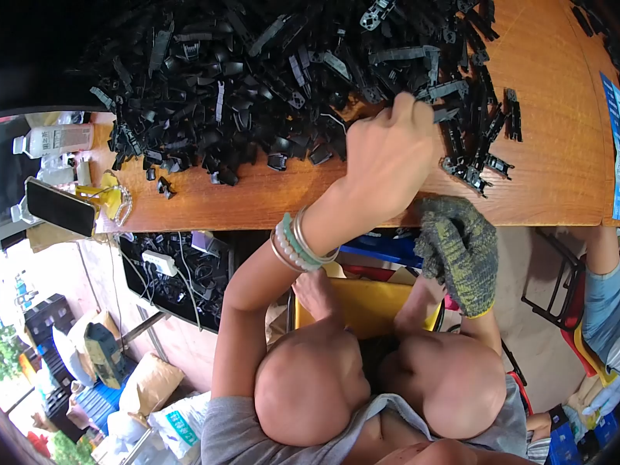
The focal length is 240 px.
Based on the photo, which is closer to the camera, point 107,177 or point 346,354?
point 346,354

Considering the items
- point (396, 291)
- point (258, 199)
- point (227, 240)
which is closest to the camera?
point (258, 199)

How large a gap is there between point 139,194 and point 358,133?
35.0 cm

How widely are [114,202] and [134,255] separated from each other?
631 mm

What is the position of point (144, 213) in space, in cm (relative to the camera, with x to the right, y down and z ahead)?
(-27.1, -3.1, 32.2)

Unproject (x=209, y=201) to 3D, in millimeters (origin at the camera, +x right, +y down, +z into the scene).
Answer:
(-131, -40, 290)

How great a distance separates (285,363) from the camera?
19.3cm

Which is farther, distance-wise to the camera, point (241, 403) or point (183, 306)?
point (183, 306)

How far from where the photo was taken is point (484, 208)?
0.21 metres

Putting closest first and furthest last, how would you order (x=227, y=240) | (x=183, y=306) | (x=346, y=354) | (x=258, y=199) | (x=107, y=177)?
(x=346, y=354) → (x=258, y=199) → (x=107, y=177) → (x=227, y=240) → (x=183, y=306)

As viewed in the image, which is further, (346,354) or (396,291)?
(396,291)

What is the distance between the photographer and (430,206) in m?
0.20

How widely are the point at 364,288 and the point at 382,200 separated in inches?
13.71

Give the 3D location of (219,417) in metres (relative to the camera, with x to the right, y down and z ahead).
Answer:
(-0.088, 0.181, 0.168)

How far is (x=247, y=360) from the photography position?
8.56 inches

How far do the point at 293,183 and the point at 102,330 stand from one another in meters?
0.90

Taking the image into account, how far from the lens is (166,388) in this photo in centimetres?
130.7

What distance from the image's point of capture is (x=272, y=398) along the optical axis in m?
0.17

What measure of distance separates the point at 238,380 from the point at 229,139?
0.871 ft

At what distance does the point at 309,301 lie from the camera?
1.613 ft

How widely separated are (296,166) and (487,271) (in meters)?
0.22

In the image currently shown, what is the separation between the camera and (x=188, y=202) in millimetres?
298

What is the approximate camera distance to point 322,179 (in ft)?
0.83
